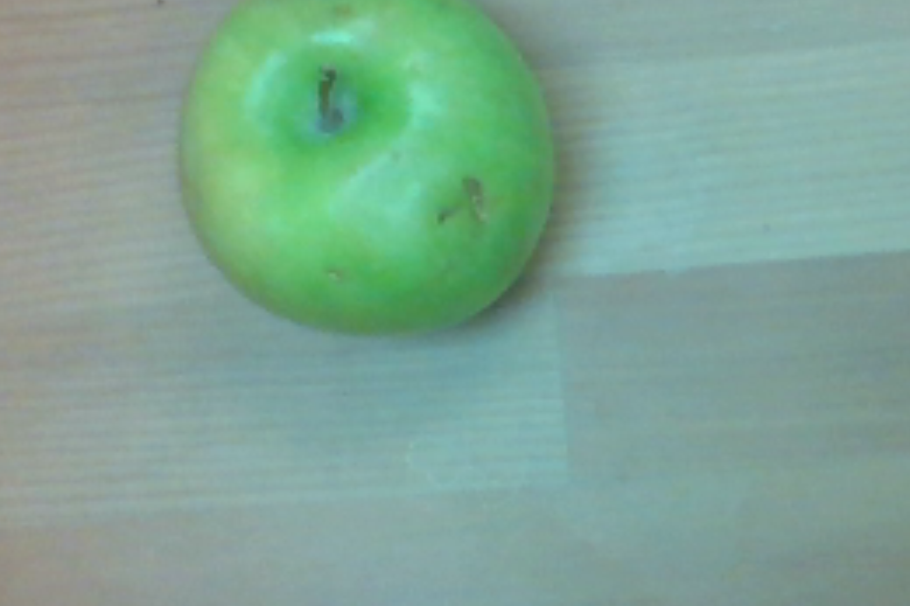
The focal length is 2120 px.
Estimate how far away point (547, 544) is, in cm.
41.9
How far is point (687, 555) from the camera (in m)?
0.418
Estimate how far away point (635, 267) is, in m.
0.422
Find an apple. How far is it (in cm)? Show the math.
Pixel: (365, 120)
Endpoints: (180, 147), (551, 147)
Span in the image = 551 - 180 = 371 px
Physical span ≈ 6.7 cm
Depth = focal length · physical span / span in the image = 2120 · 6.7 / 371 = 38.3 cm
